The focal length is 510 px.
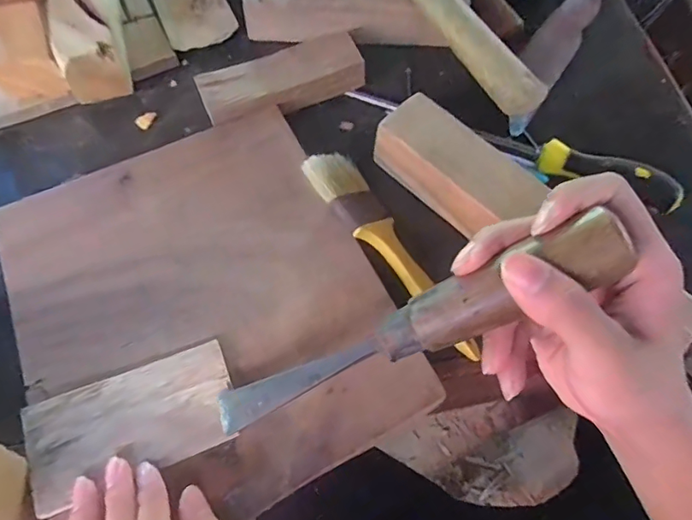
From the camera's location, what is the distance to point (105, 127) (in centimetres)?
41.8

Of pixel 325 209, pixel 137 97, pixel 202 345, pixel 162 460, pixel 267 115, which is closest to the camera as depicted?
pixel 162 460

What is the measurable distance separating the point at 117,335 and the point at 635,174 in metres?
0.38

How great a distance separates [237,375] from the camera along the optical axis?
31.2 centimetres

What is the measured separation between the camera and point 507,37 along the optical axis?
451 millimetres

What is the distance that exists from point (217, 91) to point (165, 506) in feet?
0.95

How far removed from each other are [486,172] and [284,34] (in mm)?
218

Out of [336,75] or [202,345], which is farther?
[336,75]

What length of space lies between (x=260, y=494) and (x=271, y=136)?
9.42 inches

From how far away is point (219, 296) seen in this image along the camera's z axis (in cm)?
32.9

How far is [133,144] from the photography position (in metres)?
0.41

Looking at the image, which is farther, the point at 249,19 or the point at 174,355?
the point at 249,19

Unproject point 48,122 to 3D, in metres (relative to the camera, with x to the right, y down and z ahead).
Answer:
(-0.238, -0.110, 0.412)

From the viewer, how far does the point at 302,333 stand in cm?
32.4

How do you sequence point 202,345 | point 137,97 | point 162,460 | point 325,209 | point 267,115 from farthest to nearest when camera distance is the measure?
point 137,97, point 267,115, point 325,209, point 202,345, point 162,460

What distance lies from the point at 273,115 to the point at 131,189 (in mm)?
117

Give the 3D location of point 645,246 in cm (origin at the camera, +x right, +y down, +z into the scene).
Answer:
(13.3, -0.6, 22.8)

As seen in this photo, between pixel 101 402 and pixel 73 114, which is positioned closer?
pixel 101 402

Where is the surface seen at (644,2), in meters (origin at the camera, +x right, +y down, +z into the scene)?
(0.622, -0.537, 1.073)

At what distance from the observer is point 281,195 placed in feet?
1.15

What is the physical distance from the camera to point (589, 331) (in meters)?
0.21

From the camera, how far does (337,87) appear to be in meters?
0.42

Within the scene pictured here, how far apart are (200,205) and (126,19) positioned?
8.73 inches
